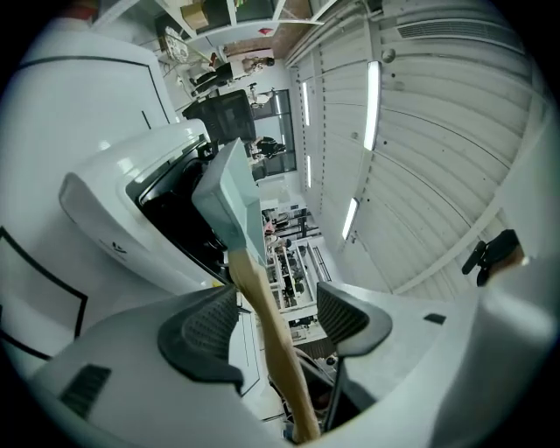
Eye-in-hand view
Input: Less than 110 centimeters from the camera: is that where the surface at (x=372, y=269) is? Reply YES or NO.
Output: NO
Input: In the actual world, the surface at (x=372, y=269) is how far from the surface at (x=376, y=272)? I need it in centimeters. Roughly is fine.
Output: I get 15 centimeters.
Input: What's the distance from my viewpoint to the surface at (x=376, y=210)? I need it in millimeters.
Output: I'd estimate 2210 millimeters.
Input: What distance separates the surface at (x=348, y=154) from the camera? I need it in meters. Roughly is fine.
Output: About 2.60 meters.
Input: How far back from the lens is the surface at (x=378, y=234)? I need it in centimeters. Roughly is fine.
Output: It's roughly 229 centimeters from the lens.
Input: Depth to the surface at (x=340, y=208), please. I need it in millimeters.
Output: It's 3630 millimeters away.
